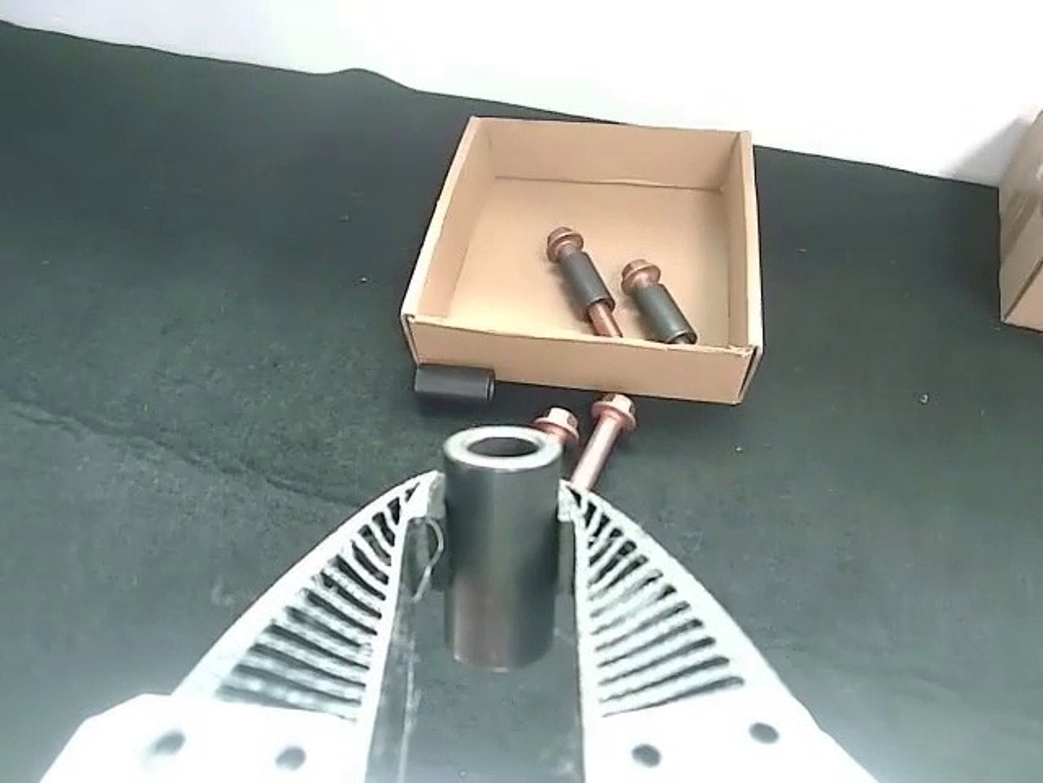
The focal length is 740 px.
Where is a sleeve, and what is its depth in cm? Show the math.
Pixel: (501, 570)
Edges: (447, 548), (558, 548)
Span in the image = 558 − 447 = 111 px
Physical span ≈ 1.9 cm
Distance = focal length × physical span ÷ span in the image = 740 × 1.9 ÷ 111 = 12.7 cm
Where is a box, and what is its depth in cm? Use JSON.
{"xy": [522, 247], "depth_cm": 42.0}
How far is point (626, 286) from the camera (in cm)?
37.9
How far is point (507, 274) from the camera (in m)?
0.408
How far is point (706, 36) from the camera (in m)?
0.412
